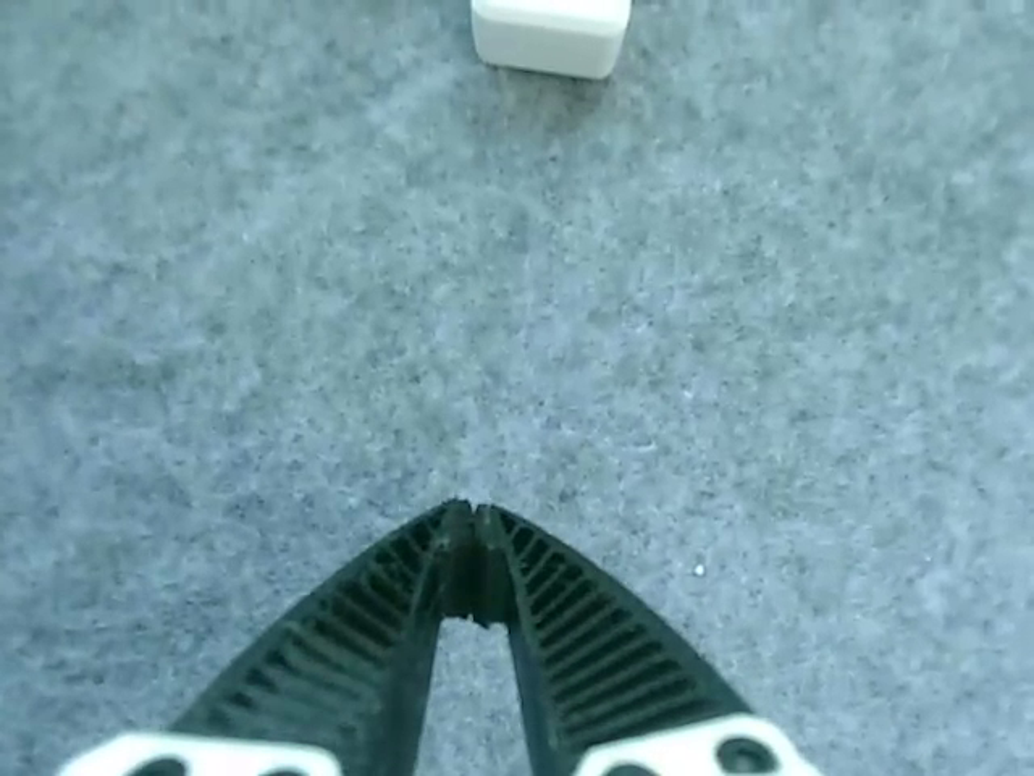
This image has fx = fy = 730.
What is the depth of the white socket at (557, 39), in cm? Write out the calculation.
Real size ≈ 3.9 cm
Edges: (474, 39), (622, 39)
Apparent size = 622 − 474 = 148 px
Depth = focal length × real size / apparent size = 730 × 3.9 / 148 = 19.2 cm
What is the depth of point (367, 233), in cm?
19.9
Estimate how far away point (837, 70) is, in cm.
20.4
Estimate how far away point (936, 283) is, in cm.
19.7
